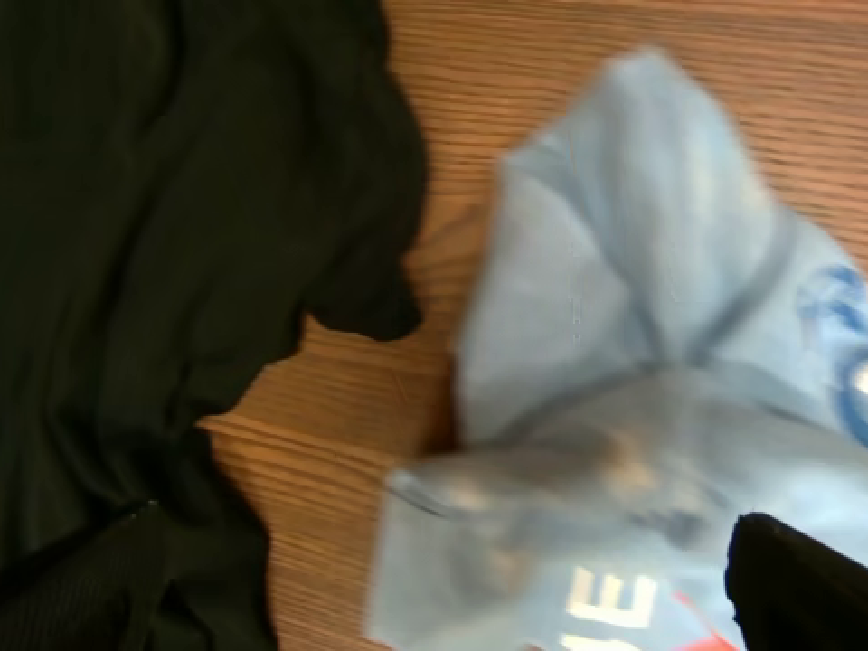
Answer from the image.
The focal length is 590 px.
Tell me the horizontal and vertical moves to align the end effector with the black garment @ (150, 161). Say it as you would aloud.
left one hundred thirty millimetres / up twenty-five millimetres
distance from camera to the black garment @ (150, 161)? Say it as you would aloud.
two hundred fifty-two millimetres
